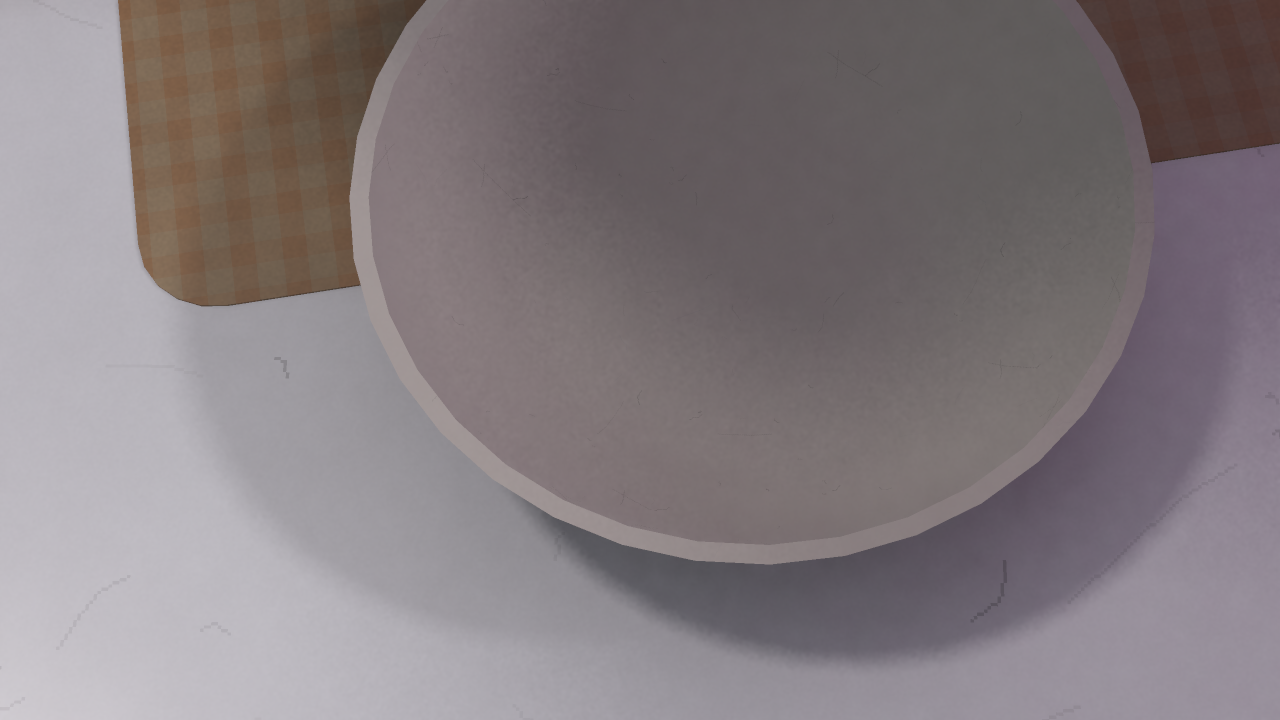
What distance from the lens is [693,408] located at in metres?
0.378

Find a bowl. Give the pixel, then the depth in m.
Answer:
(752, 255), 0.389 m

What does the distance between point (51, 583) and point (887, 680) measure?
0.134m

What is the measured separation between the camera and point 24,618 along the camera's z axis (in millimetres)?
370

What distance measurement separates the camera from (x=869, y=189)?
39.4cm

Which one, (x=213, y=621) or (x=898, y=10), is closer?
(x=213, y=621)

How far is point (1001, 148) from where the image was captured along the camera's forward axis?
38.7cm

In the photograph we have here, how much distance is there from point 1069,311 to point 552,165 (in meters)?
0.091

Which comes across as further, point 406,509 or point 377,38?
point 377,38

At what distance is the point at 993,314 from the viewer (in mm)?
378

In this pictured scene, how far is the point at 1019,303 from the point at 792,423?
4.1 cm

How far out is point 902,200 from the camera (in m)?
0.393

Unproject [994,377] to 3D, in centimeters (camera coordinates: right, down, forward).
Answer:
(5.6, 0.3, 37.0)

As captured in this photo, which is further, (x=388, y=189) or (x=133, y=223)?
(x=133, y=223)

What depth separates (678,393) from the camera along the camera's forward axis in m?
0.379

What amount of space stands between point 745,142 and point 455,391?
2.92 inches

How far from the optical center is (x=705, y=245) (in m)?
0.390

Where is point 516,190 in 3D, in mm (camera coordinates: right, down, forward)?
(-21, -28, 391)
